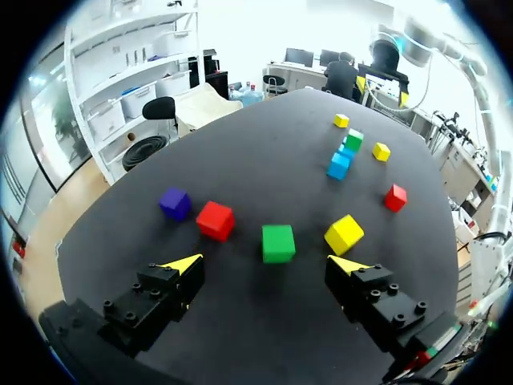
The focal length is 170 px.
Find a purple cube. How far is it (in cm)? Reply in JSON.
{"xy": [175, 202], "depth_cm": 18.8}
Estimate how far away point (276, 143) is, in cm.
33.8
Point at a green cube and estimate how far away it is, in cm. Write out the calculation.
Location: (278, 248)
Edge pixels: (262, 243), (294, 243)
Span in pixels = 294 - 262 = 32 px
True span ≈ 3.2 cm
Depth = focal length * true span / span in pixels = 170 * 3.2 / 32 = 17.0 cm
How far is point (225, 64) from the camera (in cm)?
177.6
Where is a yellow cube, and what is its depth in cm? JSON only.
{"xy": [345, 233], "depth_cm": 16.9}
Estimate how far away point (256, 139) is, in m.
0.34
